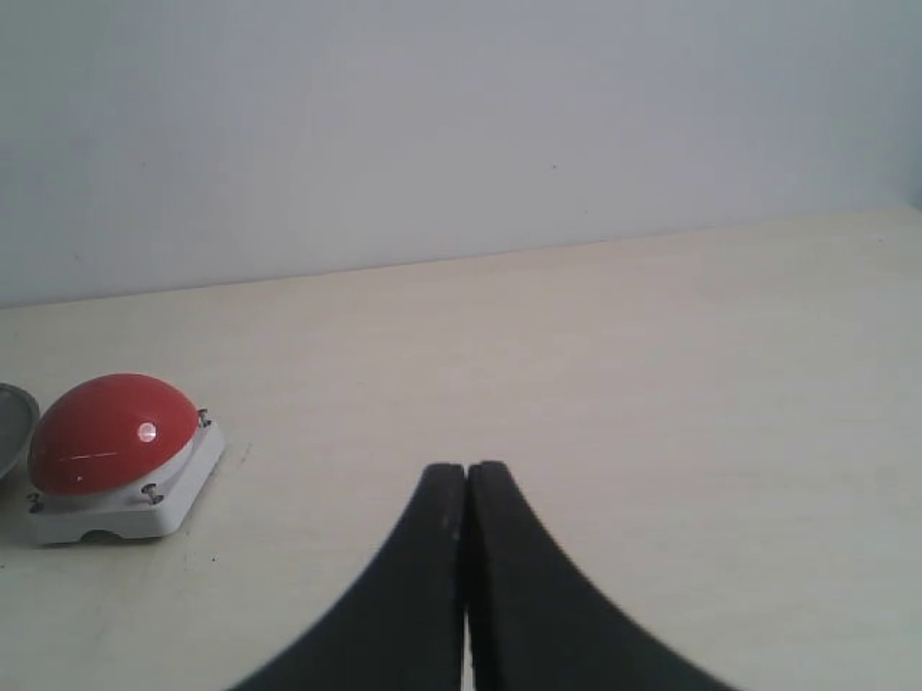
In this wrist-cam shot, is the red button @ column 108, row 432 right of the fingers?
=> Nope
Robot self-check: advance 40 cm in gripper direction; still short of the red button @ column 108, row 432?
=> Nope
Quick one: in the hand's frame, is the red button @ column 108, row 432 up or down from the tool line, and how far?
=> Down 11.9 cm
